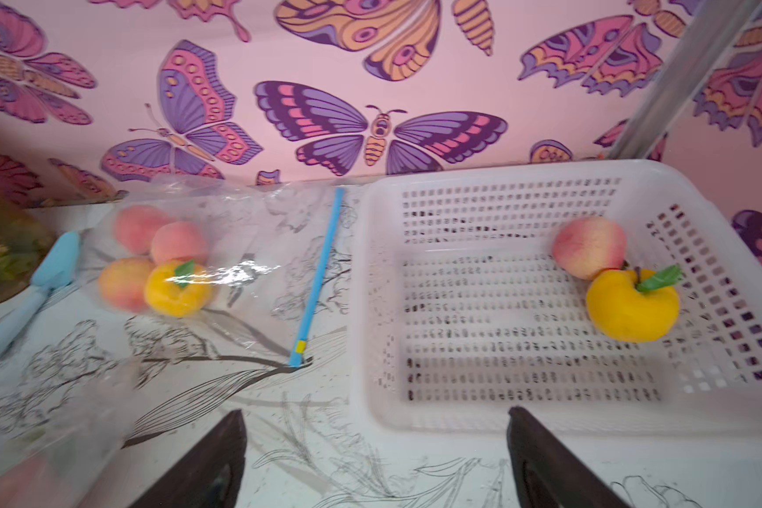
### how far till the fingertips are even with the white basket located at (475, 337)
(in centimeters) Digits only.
21.2

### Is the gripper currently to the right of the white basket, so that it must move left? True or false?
false

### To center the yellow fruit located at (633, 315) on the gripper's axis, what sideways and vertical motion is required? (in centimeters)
right: 24.5 / down: 8.4

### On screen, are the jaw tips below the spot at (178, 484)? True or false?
false

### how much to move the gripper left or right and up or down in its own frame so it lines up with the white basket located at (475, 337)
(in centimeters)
right: 11.5 / down: 14.5

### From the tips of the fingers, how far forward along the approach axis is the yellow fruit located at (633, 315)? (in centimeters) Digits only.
17.0

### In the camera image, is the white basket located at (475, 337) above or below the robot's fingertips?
above

